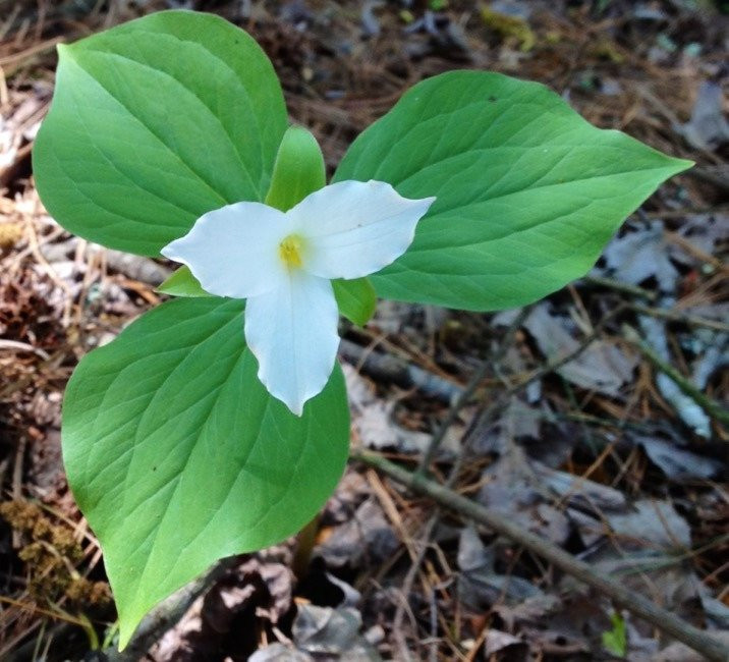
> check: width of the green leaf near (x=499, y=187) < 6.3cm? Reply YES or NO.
NO
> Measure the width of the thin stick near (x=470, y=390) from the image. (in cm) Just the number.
0.5
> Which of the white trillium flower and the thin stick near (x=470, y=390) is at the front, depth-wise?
white trillium flower
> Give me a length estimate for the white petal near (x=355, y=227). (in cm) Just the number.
4.4
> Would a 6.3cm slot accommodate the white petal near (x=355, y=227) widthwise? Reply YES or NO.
YES
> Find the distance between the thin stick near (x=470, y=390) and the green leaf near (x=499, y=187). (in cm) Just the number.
14.0
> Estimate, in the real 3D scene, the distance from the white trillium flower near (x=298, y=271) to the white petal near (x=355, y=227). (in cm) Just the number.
2.6
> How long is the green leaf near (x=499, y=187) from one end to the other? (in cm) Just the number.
13.3
